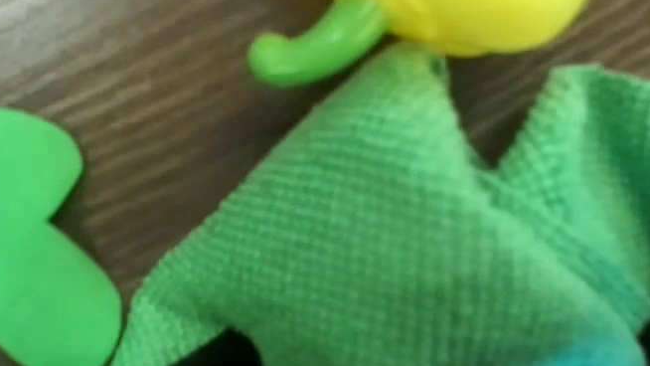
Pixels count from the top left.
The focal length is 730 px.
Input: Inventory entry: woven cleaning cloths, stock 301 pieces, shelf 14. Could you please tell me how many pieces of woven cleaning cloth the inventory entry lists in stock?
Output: 301 pieces
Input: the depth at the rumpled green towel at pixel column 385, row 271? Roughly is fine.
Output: 12 centimeters
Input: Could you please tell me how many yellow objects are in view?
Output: There is one yellow object in view.
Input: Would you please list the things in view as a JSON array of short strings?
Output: ["crumpled cloth", "toy vegetable with a curved stem", "flat shape with rounded lobes", "wood-grain surface"]
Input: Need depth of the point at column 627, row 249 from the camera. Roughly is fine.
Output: 13 centimeters
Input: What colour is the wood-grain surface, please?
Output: Dark brown
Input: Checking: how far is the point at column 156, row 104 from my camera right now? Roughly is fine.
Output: 13 centimeters
